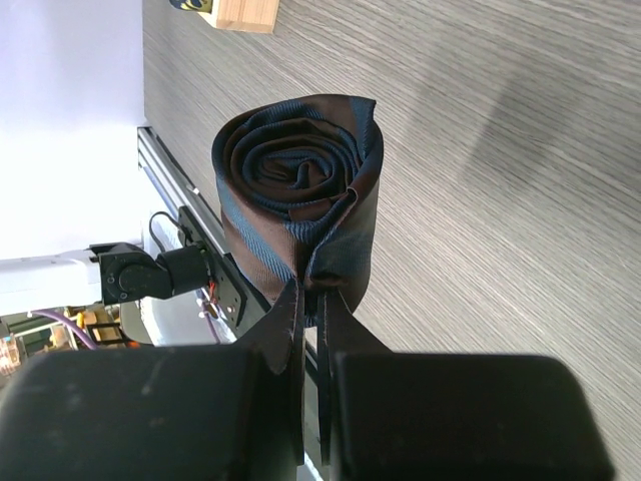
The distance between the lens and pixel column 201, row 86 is 459 mm.
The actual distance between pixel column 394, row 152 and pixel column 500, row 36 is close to 90 mm.
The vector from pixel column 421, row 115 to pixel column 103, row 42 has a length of 554 mm.
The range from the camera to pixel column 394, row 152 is 259 mm.
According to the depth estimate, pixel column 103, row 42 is 574 mm from the camera.
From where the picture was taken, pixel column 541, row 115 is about 185 mm away.
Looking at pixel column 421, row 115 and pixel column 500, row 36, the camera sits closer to pixel column 500, row 36.
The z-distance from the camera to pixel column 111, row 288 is 456 mm.
